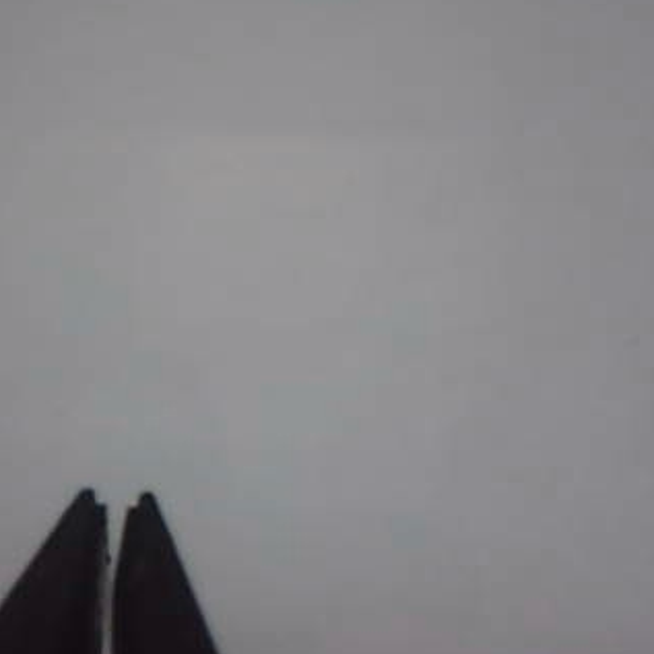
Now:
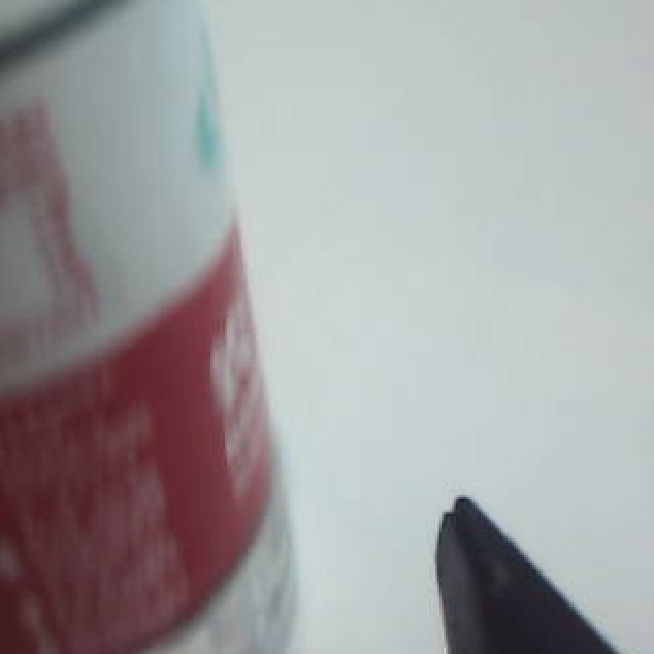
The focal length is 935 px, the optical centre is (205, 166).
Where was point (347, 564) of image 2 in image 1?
out of view
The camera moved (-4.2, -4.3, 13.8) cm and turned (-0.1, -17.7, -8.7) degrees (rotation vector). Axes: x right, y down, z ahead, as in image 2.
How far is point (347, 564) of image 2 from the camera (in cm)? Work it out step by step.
Match in image 1: out of view, so can't triangulate
Estimated depth ~ 17.6 cm
